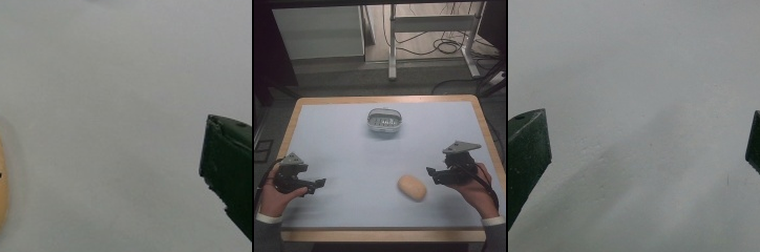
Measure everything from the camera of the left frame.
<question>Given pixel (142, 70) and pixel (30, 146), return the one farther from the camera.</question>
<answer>Pixel (142, 70), by depth.</answer>
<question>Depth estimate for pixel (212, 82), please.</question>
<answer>I'd estimate 25.4 centimetres.</answer>
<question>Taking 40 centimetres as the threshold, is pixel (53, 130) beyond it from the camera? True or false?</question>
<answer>false</answer>
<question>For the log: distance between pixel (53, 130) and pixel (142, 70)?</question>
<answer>About 9.3 centimetres, straight-line.</answer>
